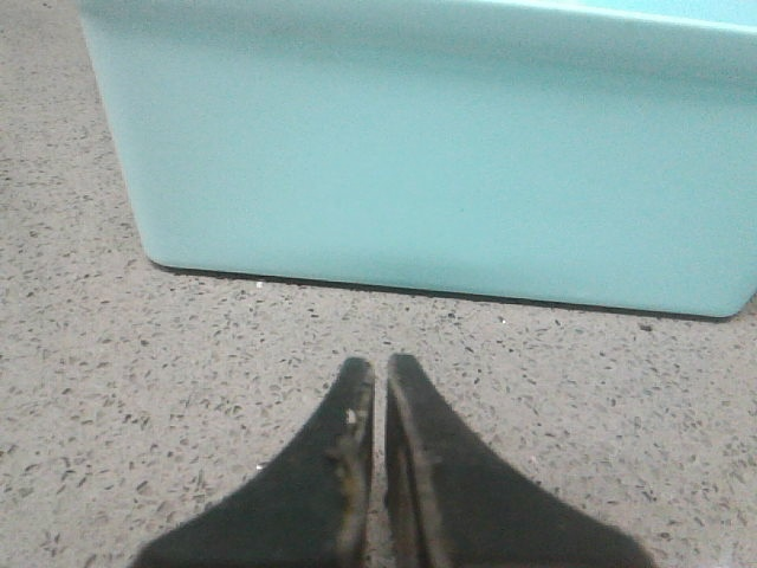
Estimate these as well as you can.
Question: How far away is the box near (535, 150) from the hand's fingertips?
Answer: Roughly 98 millimetres

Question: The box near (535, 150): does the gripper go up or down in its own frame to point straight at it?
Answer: Up

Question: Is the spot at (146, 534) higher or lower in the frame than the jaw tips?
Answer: Lower

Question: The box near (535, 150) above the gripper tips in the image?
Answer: Yes

